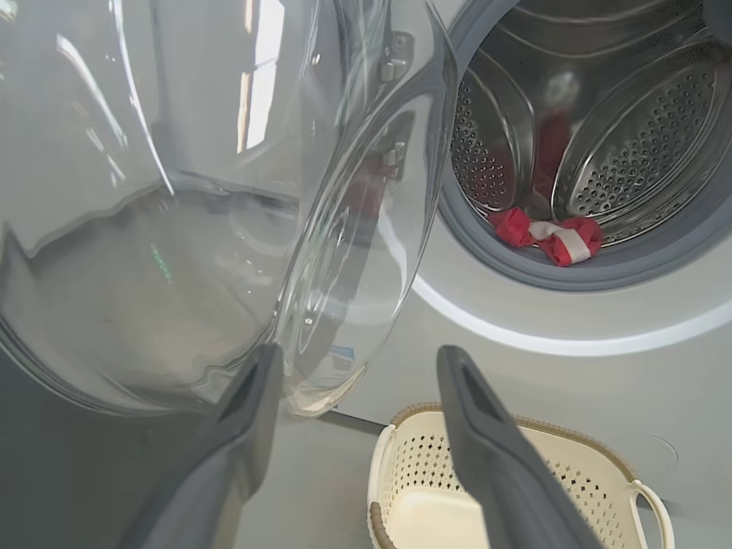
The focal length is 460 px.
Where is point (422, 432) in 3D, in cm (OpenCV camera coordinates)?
(6.5, 18.2, 51.6)

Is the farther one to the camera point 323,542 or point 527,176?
point 527,176

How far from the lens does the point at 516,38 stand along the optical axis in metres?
0.653

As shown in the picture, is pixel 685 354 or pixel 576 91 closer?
pixel 685 354

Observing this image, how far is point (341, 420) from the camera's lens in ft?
2.099

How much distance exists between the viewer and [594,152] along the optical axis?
64.2 centimetres

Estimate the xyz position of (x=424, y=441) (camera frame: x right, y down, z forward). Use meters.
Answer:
(0.069, 0.195, 0.522)

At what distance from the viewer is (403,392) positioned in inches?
22.61

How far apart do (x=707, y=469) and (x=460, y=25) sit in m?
0.559

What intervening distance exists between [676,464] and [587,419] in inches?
4.79

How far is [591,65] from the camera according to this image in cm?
61.1

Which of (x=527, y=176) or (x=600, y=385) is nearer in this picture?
(x=600, y=385)

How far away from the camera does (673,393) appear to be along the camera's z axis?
0.474 m

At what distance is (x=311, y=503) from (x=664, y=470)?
42.4 cm

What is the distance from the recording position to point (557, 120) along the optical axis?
2.251 ft

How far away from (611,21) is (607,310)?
14.50 inches

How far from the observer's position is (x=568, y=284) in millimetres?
466

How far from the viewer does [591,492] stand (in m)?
0.489

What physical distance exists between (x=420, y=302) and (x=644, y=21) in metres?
0.434

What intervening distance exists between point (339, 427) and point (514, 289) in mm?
313

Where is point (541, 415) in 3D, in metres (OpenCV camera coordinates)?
(0.209, 0.169, 0.533)
